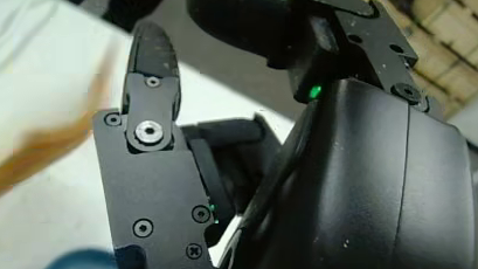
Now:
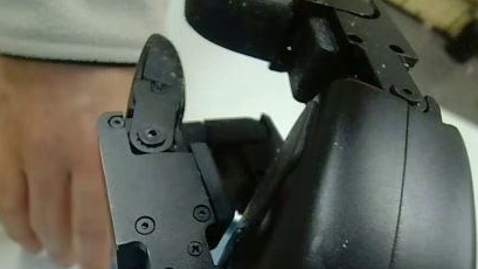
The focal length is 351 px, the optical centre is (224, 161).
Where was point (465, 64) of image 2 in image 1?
hidden
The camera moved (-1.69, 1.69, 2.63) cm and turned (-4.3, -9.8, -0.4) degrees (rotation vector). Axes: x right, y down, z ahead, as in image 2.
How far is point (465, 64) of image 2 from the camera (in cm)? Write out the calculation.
In image 1: hidden, so can't triangulate
Depth ≈ 244.6 cm
